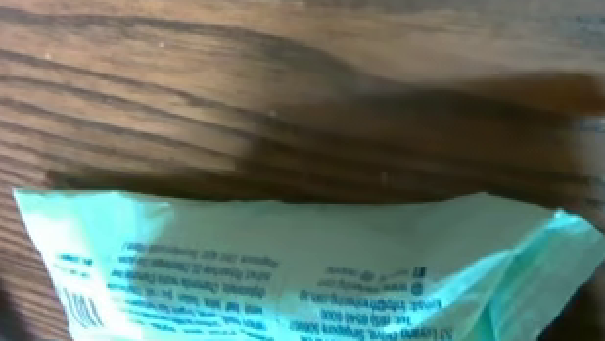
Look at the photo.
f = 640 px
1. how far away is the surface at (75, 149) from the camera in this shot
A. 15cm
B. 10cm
A
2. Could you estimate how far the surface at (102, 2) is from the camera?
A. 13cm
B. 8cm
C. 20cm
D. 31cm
A
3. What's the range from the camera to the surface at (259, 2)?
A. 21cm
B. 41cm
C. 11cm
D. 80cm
C
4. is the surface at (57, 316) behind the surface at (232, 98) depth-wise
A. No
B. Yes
B
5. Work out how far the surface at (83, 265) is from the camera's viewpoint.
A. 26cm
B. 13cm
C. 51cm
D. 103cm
B
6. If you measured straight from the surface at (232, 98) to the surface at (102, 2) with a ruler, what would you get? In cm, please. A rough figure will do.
3cm
